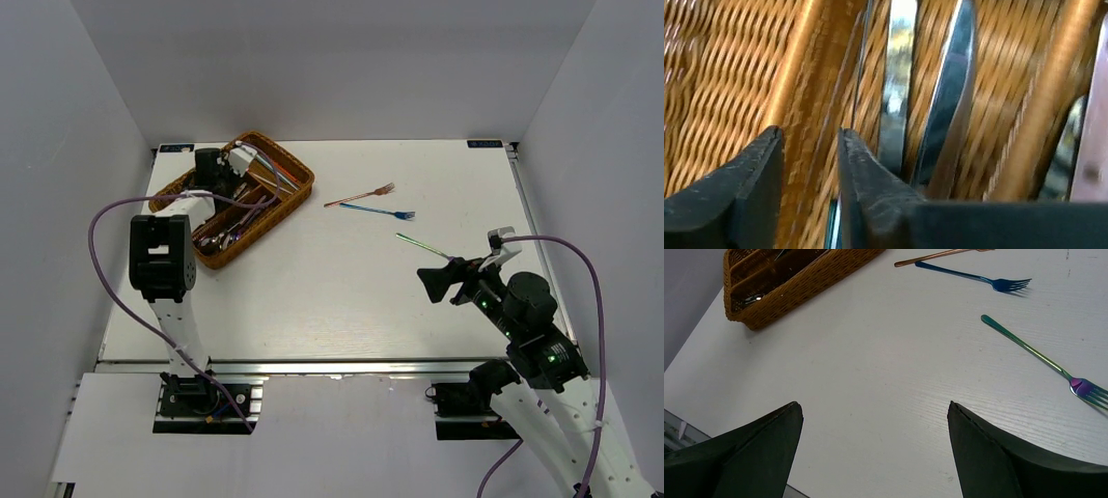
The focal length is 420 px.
- Side of the thin silver stem @ [867, 21] with respect to the end effector: left or right?
- Right.
- Give me the depth of the thin silver stem @ [867, 21].
- 19.4 centimeters.
- Would you need to slide right to line up with the silver knife @ [947, 85]? (yes/no)
- Yes.
